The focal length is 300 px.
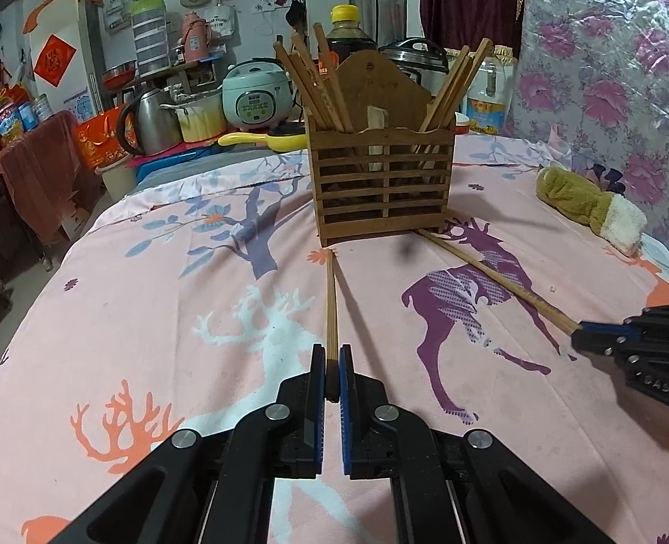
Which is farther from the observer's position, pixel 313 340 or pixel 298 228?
pixel 298 228

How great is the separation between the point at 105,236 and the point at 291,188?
1.017 ft

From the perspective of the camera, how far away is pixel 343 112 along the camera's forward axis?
22.9 cm

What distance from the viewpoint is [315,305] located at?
23.9 centimetres

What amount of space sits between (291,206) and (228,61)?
2.179 meters

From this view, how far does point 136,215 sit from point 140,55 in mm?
1827

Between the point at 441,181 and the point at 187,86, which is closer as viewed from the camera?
the point at 441,181

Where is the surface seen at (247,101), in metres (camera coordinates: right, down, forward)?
(-0.247, -0.489, 0.735)

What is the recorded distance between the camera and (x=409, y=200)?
11.74 inches

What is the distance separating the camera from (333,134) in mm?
248

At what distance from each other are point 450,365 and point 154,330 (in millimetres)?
235

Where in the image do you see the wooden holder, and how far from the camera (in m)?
(382,180), 0.282 m

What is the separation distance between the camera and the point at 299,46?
16.6cm

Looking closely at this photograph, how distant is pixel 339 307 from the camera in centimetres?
23.8

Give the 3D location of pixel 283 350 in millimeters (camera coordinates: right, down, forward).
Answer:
(-36, 55, 205)

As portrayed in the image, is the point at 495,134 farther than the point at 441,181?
Yes

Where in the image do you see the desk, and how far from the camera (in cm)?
(144,316), 23.4 cm

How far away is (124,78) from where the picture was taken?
4.149 ft

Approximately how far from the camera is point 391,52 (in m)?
0.782
